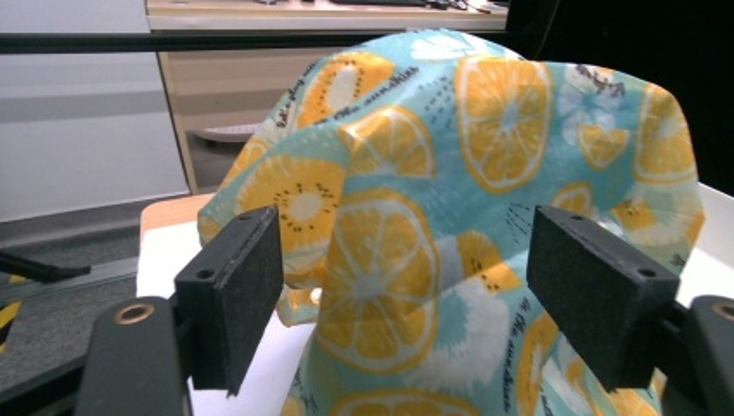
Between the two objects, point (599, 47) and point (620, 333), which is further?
point (599, 47)

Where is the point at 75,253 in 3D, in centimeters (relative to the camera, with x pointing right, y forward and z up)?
(-100.3, 127.7, -15.7)

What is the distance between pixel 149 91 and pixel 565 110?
1.414m

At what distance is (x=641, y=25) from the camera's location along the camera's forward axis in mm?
1307

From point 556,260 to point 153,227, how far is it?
50.3 cm

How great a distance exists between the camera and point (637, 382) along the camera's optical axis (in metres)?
0.070

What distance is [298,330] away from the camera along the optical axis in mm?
350

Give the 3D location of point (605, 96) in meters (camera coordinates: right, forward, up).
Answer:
(0.102, 0.161, 0.048)

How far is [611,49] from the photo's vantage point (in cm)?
140.9

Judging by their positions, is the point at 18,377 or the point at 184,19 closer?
the point at 18,377

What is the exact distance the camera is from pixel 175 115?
53.31 inches

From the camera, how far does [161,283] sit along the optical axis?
1.258 ft

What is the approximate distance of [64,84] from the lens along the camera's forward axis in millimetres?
1141

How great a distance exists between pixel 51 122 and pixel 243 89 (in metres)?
0.608

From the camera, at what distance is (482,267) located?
149 millimetres

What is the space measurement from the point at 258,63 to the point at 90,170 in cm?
69.8

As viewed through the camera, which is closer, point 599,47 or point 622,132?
point 622,132
